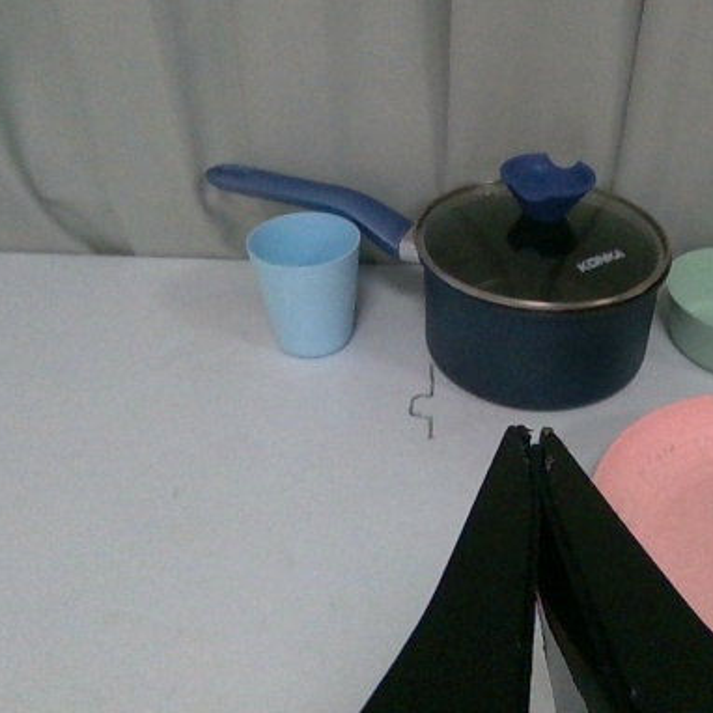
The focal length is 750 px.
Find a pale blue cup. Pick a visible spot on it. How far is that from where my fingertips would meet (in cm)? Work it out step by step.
Where the fingertips would meet: at (512, 433), depth ≈ 10.2 cm
Pale blue cup: at (301, 251), depth ≈ 53.3 cm
Forward = object depth − fingertip depth = 53.3 − 10.2 = 43.1 cm
Right of the fingertips ≈ -11.3 cm
Down from the fingertips ≈ -3.9 cm
Total distance = √(forward² + right² + down²) = √(43.1² + (-11.3)² + (-3.9)²) = 44.7 cm
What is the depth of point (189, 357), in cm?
52.8
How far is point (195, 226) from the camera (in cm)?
59.8
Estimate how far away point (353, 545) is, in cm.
39.4
